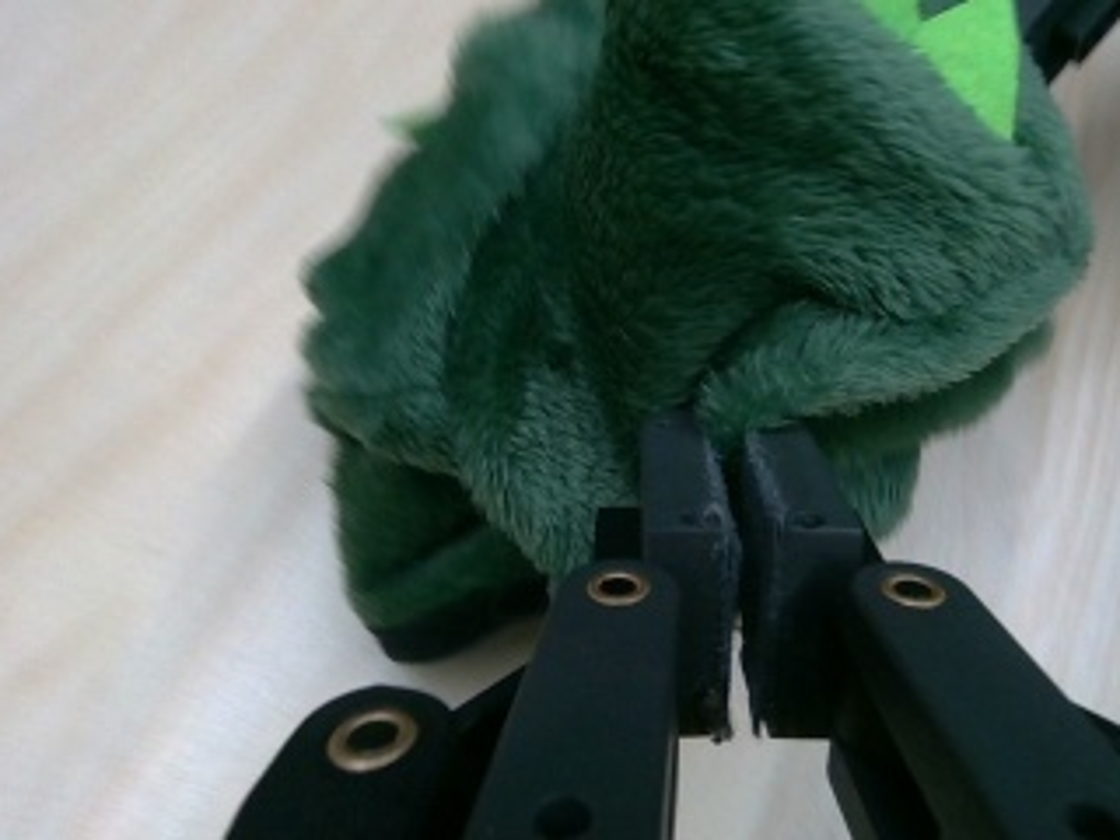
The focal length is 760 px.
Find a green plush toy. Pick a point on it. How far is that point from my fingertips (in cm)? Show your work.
Where the fingertips would meet: at (716, 470), depth: about 11.4 cm
Green plush toy: at (729, 208), depth: about 9.2 cm
Forward = object depth - fingertip depth = 9.2 - 11.4 = -2.2 cm
Right of the fingertips: about 0.0 cm
Down from the fingertips: about -3.3 cm
Distance = sqrt(forward^2 + right^2 + down^2) = sqrt((-2.2)^2 + 0.0^2 + (-3.3)^2) = 4.0 cm
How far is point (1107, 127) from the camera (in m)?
0.252
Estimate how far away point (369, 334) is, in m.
0.105
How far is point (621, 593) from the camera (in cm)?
7.3
